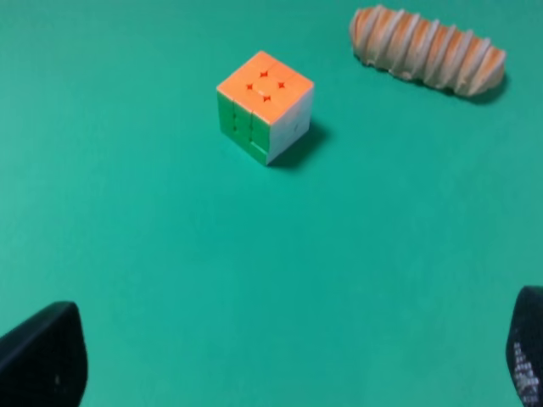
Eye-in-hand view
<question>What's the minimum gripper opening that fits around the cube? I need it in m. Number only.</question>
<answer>0.080</answer>
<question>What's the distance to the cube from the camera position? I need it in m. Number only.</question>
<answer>0.396</answer>
